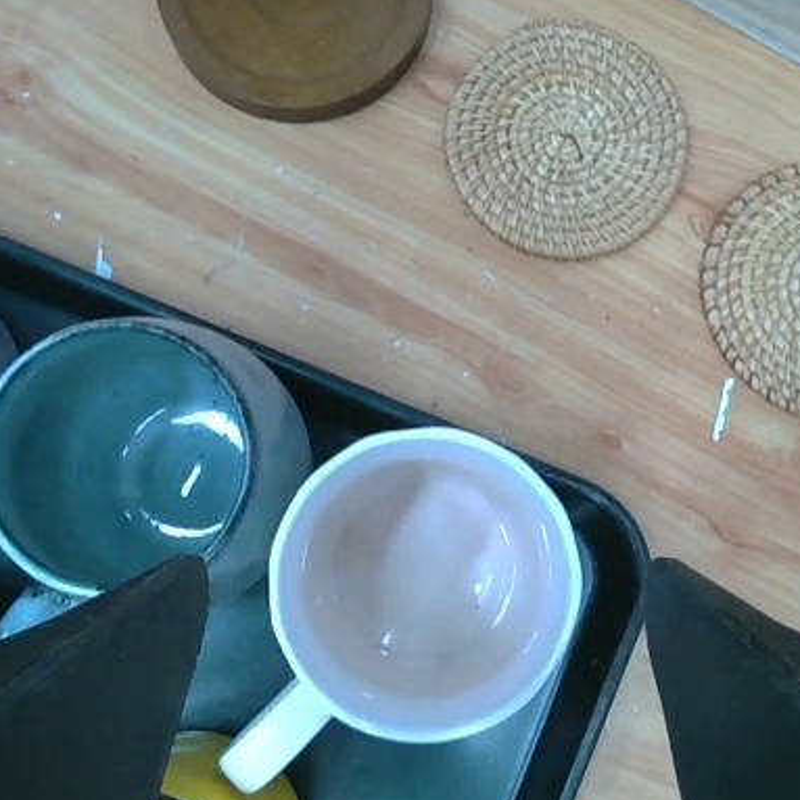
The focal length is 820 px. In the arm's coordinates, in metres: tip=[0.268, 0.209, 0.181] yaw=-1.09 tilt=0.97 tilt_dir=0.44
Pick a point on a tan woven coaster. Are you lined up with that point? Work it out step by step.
Tan woven coaster: pixel (569, 122)
Going straight down, the gripper lands at: (416, 568)
Gap right in the picture ≈ 0.061 m
Gap up in the picture ≈ 0.177 m
Picture right, in the arm's axes = (cos(yaw), sin(yaw)) = (cos(-1.09), sin(-1.09)) = (0.462, -0.887)
Picture up, in the arm's axes = (-sin(yaw), cos(yaw)) = (0.887, 0.462)
Move = gap right × picture right + gap up × picture up = 0.061 × (0.462, -0.887) + 0.177 × (0.887, 0.462) = (0.185, 0.028) m
Target = tip + move = (0.268, 0.209) + (0.185, 0.028) = (0.453, 0.237) m
Length of the move = √(0.185² + 0.028²) = 0.187 m
Lined up (within 0.02 m)? 0.187 ≥ 0.02, so no
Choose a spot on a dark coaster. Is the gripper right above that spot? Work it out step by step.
Dark coaster: pixel (285, 49)
Going straight down, the gripper lands at: (416, 568)
Gap right in the picture ≈ -0.053 m
Gap up in the picture ≈ 0.201 m
Picture right, in the arm's axes = (cos(yaw), sin(yaw)) = (cos(-1.09), sin(-1.09)) = (0.462, -0.887)
Picture up, in the arm's axes = (-sin(yaw), cos(yaw)) = (0.887, 0.462)
Move = gap right × picture right + gap up × picture up = -0.053 × (0.462, -0.887) + 0.201 × (0.887, 0.462) = (0.154, 0.140) m
Target = tip + move = (0.268, 0.209) + (0.154, 0.140) = (0.422, 0.349) m
Length of the move = √(0.154² + 0.140²) = 0.208 m
Lined up (within 0.02 m)? 0.208 ≥ 0.02, so no
